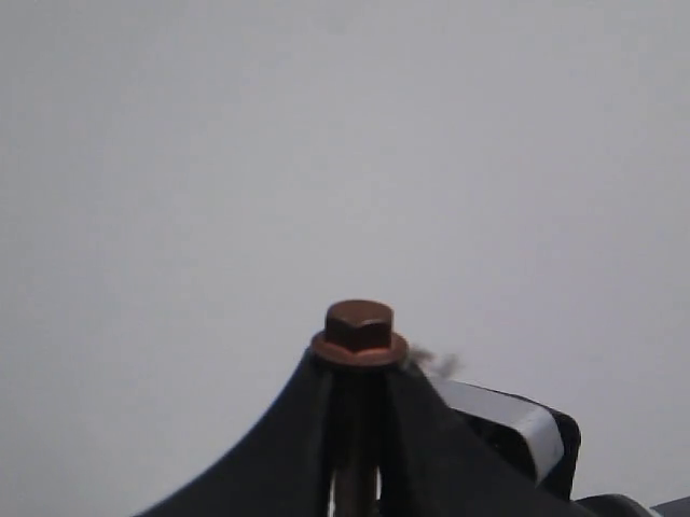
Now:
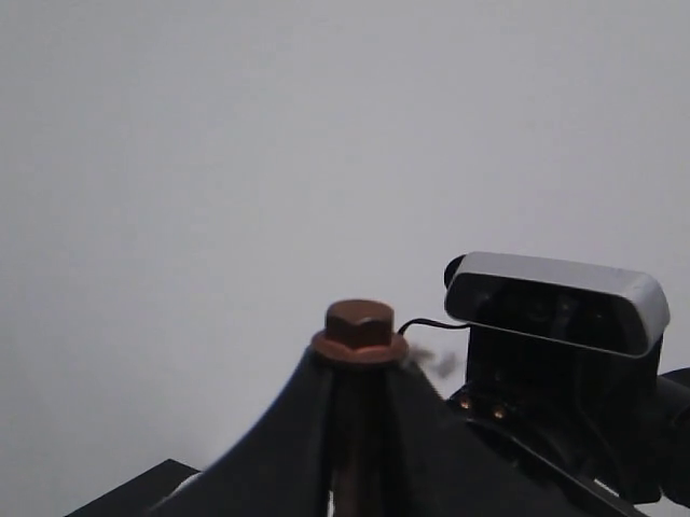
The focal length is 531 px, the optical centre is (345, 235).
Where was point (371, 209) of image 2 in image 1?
[325, 298]
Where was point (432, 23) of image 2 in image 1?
[398, 133]
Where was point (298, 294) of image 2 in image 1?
[242, 377]
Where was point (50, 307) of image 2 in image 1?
out of view
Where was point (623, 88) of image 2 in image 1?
[564, 213]
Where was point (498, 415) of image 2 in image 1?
moved
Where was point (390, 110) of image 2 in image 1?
[353, 206]
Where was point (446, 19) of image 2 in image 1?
[411, 132]
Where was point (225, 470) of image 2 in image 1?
on the gripper
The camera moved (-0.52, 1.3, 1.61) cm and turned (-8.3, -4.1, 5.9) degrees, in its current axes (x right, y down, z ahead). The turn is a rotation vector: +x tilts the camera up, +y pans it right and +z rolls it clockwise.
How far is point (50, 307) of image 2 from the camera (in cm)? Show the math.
In image 1: out of view, so can't triangulate
Depth by eye ≈ 83.5 cm
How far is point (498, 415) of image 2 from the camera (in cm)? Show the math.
In image 1: it moved, so can't triangulate
Depth by eye ≈ 18.4 cm
